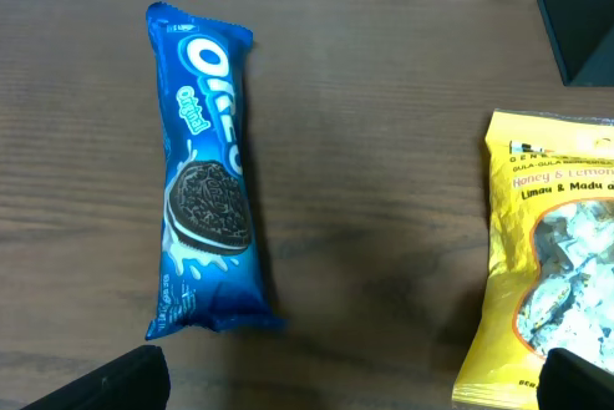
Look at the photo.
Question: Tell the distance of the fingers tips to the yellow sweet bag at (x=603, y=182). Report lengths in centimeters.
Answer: The straight-line distance between the gripper tips and the yellow sweet bag at (x=603, y=182) is 15.1 centimeters.

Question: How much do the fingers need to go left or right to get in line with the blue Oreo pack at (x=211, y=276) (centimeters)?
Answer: In the left-right direction, the blue Oreo pack at (x=211, y=276) is displaced from the claw by 5.5 centimeters to the left.

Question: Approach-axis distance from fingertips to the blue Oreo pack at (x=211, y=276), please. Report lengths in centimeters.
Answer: Along the tool axis, the blue Oreo pack at (x=211, y=276) sits beyond the tool tip by 6.6 centimeters.

